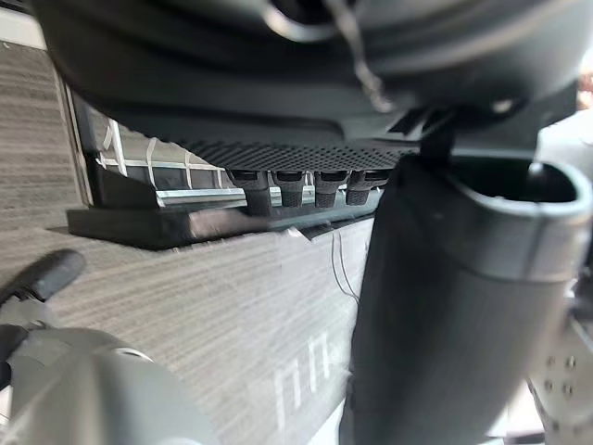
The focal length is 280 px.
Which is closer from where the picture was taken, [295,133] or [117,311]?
[295,133]

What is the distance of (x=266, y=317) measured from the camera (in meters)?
1.090

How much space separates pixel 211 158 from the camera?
0.085m

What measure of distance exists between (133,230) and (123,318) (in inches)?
24.29

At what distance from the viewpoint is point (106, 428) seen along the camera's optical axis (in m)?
0.176

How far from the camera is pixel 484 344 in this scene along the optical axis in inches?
1.91

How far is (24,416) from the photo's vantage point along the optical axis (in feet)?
0.577

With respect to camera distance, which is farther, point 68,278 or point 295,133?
point 68,278

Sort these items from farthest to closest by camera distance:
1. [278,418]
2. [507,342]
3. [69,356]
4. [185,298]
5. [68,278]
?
1. [278,418]
2. [185,298]
3. [68,278]
4. [69,356]
5. [507,342]

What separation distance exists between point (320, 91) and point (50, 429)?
0.833 ft

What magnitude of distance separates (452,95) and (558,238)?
27 mm

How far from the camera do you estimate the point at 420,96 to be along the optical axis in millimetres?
45

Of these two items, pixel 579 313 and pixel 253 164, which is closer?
pixel 253 164

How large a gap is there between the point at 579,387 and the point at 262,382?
1113 mm

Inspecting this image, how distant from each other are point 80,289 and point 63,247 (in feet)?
0.314

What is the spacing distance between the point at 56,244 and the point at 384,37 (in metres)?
0.750

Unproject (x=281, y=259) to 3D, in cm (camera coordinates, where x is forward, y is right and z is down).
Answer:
(115.1, -11.8, 8.7)

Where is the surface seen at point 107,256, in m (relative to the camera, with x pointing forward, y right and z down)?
(0.633, -0.466, 0.041)

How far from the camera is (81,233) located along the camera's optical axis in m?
0.219

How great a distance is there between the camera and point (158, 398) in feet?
0.684

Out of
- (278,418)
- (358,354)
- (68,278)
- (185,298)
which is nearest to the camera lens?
(358,354)

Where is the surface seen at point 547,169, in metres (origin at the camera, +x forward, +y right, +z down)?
(0.048, 0.042, -0.012)

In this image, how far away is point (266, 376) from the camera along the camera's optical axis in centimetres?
110.1
